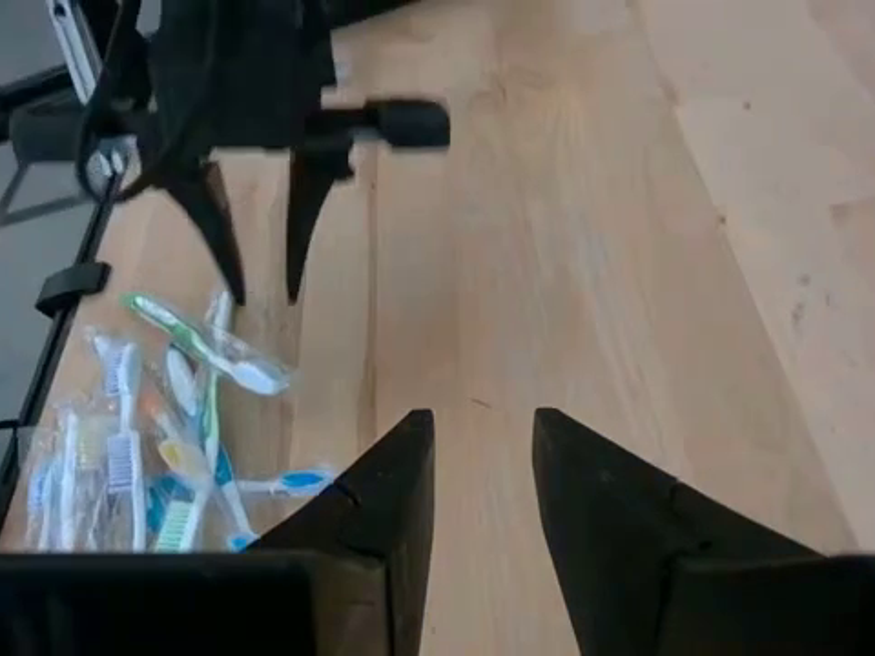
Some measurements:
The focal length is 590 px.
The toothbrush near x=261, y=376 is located 9.8 inches from the end effector's fingertips.
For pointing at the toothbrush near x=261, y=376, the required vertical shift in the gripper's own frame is down.
